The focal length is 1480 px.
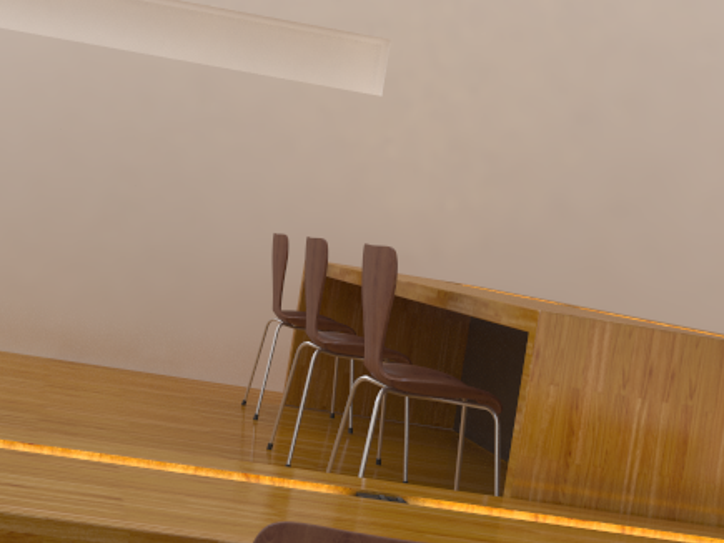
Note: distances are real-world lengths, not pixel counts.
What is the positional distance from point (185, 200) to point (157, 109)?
42 centimetres

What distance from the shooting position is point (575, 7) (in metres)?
6.79

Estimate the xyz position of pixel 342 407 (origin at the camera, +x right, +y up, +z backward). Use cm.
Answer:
(-8, -56, -613)

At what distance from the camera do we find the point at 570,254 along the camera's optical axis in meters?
6.83

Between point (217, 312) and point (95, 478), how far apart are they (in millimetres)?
4128

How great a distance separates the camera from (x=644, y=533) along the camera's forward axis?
2886 mm

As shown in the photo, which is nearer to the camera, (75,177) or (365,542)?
(365,542)

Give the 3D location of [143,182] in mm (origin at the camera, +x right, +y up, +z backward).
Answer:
(-960, 392, -6452)

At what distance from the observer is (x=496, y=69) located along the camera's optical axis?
6729 millimetres

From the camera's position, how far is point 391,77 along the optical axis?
6640mm

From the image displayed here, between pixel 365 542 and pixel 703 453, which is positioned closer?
pixel 365 542

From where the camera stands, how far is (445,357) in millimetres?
6207

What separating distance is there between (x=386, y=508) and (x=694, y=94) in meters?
4.73

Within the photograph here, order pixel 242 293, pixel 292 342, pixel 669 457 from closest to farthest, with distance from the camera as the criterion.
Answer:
1. pixel 669 457
2. pixel 292 342
3. pixel 242 293

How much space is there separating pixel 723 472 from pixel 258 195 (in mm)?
3737

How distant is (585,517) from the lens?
2901mm

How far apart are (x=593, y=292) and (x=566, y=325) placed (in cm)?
390

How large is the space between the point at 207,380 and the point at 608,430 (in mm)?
3703

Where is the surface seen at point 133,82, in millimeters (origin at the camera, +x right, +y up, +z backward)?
(-1004, 831, -6428)

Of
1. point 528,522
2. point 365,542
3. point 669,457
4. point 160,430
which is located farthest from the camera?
point 160,430

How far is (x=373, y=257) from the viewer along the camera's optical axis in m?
3.55

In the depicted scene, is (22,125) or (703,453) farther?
(22,125)

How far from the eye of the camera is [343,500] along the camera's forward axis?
2.62m
